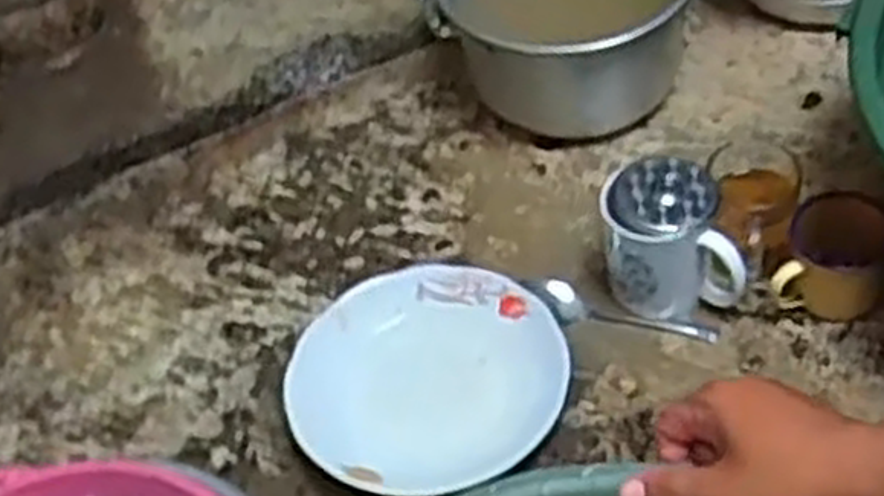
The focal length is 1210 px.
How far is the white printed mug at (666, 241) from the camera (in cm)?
90.9
